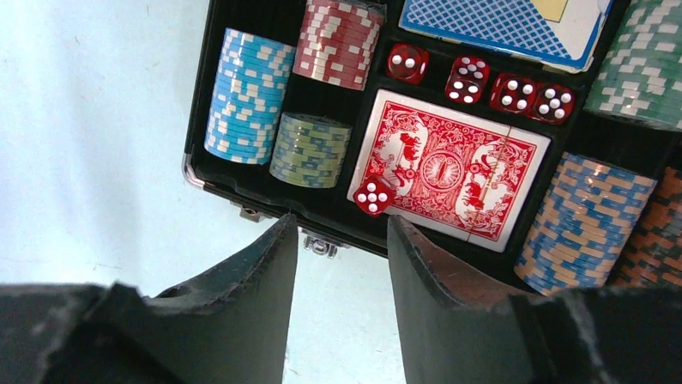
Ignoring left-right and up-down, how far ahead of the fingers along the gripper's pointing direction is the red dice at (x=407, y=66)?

0.084 m

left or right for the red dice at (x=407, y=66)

right

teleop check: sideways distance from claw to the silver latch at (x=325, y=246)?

left by 0.009 m

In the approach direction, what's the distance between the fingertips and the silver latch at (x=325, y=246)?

0.024 m

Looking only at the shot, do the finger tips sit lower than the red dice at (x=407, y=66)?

yes

